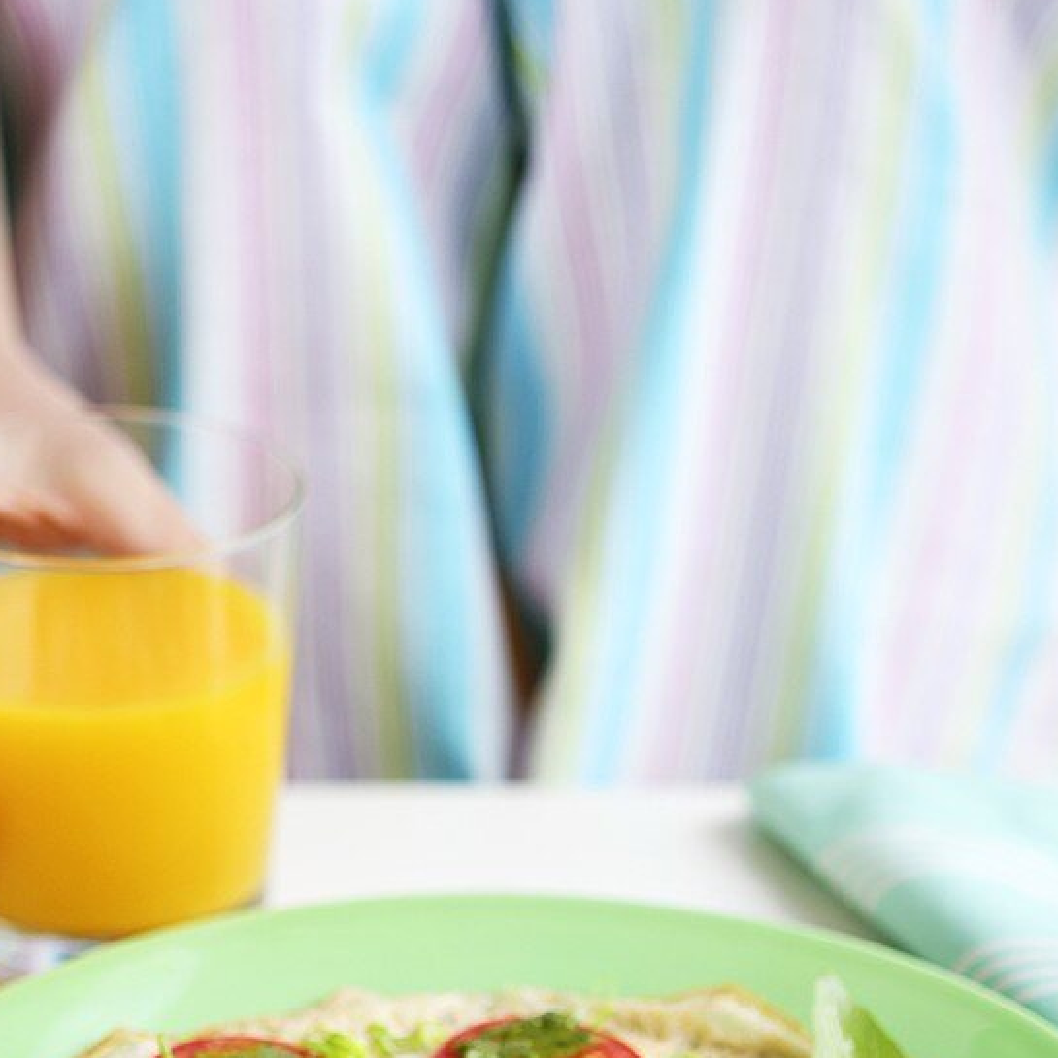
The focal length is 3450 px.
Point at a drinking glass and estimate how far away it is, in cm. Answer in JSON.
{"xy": [101, 670], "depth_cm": 75.8}
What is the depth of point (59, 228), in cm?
101.2
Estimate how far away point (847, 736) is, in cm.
108.6
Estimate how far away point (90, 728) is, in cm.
75.5
